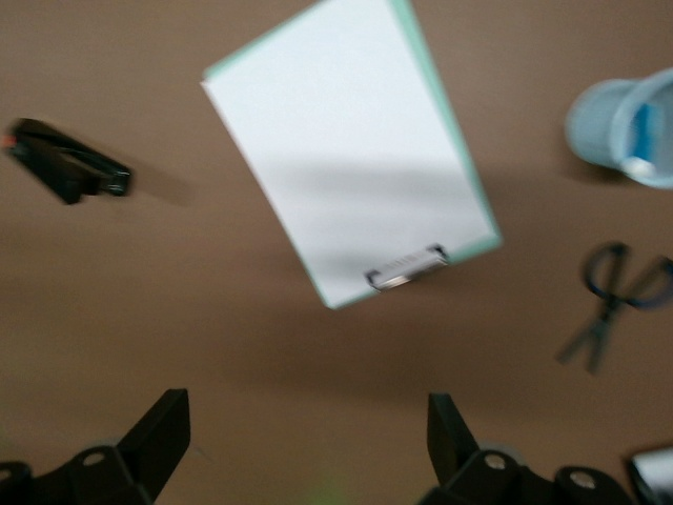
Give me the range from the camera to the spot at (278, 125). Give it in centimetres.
Approximately 45.1 cm

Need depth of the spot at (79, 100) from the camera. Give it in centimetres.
Approximately 47.2 cm

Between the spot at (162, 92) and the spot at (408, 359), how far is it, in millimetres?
Approximately 436 mm

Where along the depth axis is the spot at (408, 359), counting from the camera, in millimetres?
Approximately 526 mm

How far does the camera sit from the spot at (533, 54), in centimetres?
Approximately 39.9 cm

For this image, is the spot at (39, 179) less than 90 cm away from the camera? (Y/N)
Y

